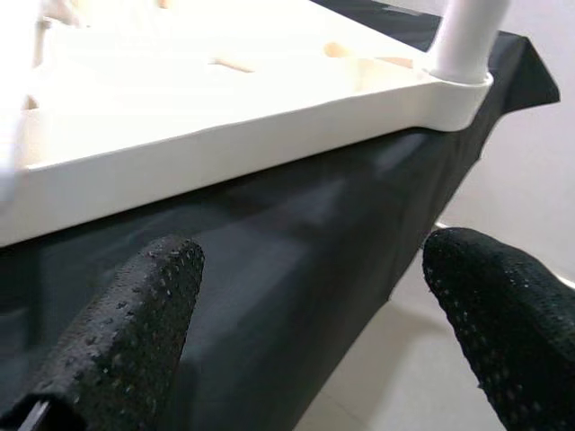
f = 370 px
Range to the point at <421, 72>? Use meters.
0.281 meters.

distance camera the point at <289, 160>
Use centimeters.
22.1 centimeters.

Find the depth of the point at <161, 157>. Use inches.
6.7 inches.

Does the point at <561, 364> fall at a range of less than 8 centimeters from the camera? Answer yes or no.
Yes.

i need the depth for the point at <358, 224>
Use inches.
8.3 inches.

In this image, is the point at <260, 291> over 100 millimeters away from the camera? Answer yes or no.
Yes.

